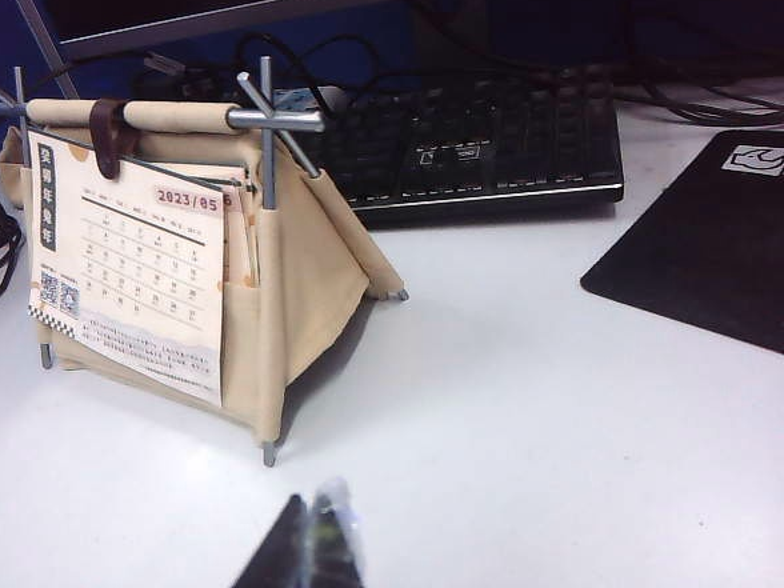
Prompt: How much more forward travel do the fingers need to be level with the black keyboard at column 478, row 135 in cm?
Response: 35.2

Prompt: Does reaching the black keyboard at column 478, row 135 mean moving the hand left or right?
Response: right

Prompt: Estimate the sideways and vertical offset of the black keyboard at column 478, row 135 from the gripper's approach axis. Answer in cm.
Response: 8.1 right and 6.3 down

